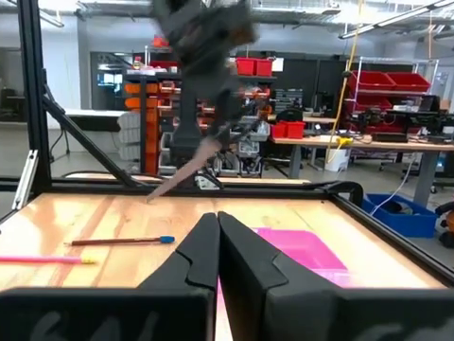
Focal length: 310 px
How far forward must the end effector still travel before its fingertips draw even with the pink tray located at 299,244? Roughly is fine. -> 32cm
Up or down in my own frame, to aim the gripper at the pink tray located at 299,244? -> down
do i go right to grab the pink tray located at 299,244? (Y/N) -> Y
